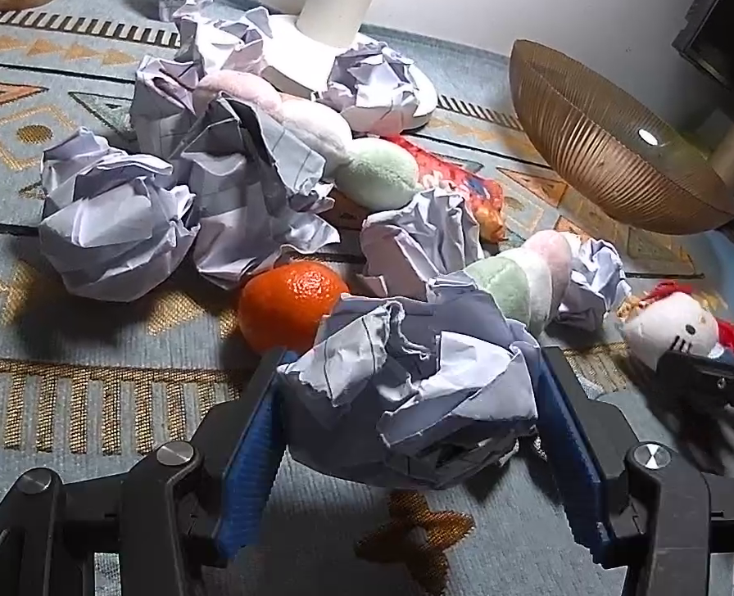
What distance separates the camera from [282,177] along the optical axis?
6.70 inches

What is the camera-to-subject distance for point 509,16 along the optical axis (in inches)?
18.15

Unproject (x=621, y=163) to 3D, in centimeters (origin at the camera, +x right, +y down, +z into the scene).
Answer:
(18.0, -9.2, 31.5)

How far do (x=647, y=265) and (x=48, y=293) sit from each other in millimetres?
405

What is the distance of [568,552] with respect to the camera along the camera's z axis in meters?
0.166

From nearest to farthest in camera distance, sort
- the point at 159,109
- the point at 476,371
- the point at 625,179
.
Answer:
1. the point at 476,371
2. the point at 159,109
3. the point at 625,179

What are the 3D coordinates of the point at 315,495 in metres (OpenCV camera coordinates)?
(-0.017, 0.063, 0.151)

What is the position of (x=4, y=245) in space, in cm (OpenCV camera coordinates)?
(-13.9, -1.4, 15.5)

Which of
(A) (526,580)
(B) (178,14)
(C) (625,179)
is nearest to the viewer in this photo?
(A) (526,580)

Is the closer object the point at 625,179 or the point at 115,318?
the point at 115,318

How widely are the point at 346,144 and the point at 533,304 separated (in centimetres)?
10.6

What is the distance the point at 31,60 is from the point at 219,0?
20.0 cm

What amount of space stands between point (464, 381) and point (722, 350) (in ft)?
0.763

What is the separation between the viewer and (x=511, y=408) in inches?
3.54

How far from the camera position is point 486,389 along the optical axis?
8.8 centimetres

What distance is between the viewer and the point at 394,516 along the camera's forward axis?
15.6cm

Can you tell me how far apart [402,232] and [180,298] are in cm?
9.0

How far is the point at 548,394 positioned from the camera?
9.8 centimetres

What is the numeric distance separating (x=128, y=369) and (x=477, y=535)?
129mm

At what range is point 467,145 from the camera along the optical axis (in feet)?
1.224

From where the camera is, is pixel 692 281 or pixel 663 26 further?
pixel 663 26

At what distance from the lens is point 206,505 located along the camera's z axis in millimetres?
73

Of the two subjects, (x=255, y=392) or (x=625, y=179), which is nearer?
(x=255, y=392)
